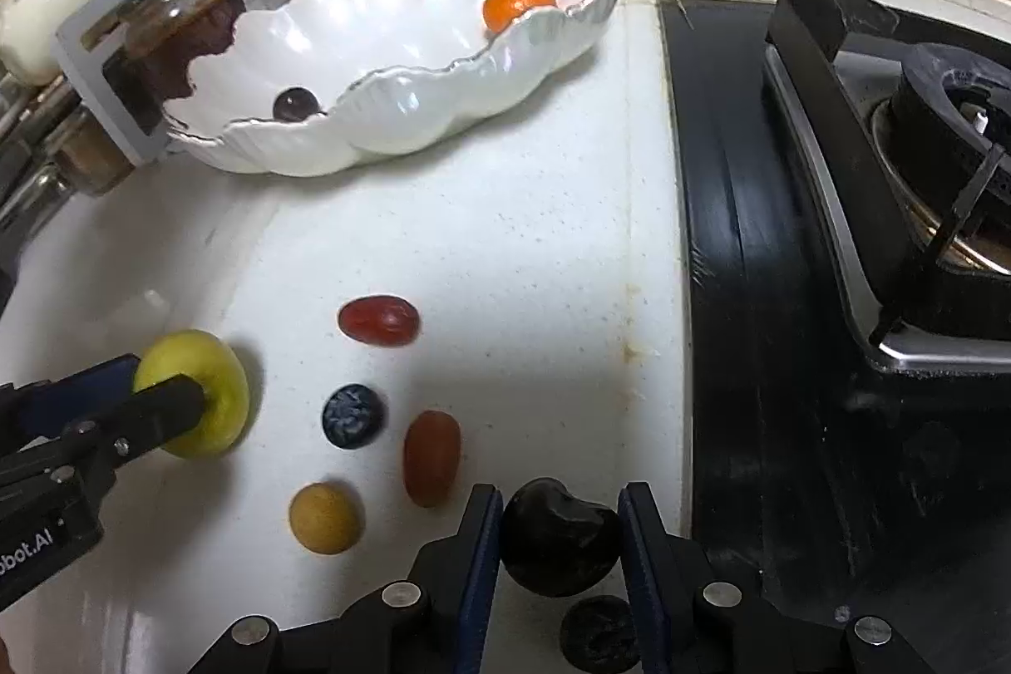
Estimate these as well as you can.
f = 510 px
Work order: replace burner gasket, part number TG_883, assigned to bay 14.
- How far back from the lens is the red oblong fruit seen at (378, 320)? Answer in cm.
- 17.2 cm
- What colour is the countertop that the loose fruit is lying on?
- White
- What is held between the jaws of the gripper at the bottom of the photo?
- A dark, shiny, round fruit
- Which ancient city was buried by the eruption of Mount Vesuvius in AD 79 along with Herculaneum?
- Pompeii
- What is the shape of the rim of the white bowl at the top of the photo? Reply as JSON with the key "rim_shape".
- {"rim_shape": "scalloped"}
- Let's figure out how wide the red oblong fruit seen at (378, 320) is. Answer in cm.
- 1.9 cm
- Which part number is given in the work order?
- TG_883
